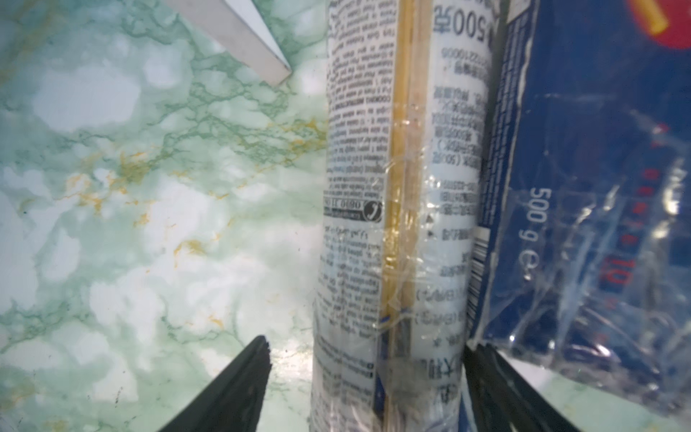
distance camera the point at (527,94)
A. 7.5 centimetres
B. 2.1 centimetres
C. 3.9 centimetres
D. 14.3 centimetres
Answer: A
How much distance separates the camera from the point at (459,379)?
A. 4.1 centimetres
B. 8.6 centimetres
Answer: B
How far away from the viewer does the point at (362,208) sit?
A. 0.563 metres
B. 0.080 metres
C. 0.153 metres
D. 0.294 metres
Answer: B
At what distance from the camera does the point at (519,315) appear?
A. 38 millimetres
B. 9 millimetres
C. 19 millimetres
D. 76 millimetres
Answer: D
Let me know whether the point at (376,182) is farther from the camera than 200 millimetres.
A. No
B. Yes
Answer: A
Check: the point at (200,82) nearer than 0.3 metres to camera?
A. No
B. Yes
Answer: B
